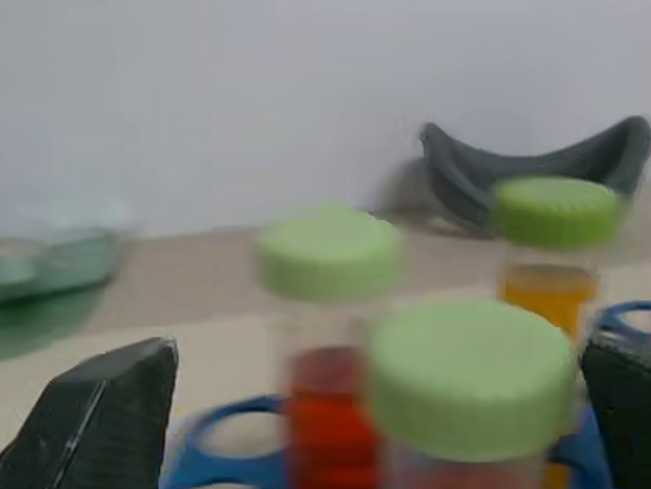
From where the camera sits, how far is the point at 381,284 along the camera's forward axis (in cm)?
16.3

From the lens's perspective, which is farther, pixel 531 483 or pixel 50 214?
pixel 50 214

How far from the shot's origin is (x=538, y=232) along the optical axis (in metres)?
0.183

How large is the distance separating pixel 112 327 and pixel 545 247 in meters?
0.332

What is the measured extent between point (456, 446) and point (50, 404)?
57mm

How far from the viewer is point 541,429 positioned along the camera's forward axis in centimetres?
9.7

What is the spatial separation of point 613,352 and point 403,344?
0.033m

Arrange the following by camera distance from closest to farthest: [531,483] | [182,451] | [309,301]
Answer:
[531,483], [309,301], [182,451]

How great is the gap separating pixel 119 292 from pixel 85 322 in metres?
0.050

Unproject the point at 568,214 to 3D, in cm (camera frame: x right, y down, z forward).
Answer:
(6.5, -0.8, 17.9)

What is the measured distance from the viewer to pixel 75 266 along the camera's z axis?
505 millimetres

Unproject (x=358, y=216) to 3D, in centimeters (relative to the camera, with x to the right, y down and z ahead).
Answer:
(0.9, -0.7, 18.0)

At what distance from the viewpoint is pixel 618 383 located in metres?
0.089

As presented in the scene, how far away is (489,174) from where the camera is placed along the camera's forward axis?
0.621 meters

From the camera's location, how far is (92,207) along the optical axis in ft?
1.978

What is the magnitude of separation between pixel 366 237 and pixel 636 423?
92mm

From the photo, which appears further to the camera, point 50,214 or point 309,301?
point 50,214

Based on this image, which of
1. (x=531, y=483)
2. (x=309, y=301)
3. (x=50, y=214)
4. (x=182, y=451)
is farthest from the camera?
(x=50, y=214)

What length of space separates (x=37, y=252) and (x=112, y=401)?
450 millimetres

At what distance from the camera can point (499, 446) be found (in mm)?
95

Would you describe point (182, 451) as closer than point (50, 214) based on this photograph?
Yes

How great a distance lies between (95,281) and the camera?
516 mm

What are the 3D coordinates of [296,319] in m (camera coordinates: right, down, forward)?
(-0.007, 0.019, 0.170)
